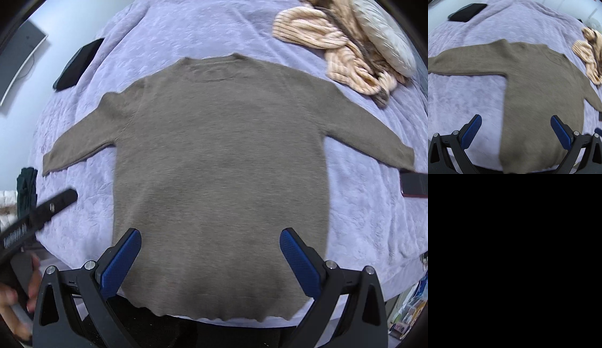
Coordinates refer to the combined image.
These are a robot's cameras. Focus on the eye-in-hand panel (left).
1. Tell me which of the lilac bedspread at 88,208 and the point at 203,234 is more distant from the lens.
The lilac bedspread at 88,208 is further away.
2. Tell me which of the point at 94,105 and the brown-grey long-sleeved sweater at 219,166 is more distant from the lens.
The point at 94,105 is further away.
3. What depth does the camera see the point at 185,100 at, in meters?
0.305 m from the camera.
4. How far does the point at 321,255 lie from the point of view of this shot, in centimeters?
I'd estimate 21.5 cm.
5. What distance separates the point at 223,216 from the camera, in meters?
Looks like 0.253 m.
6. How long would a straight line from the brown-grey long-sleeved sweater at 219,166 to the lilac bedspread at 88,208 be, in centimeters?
About 30.9 cm.
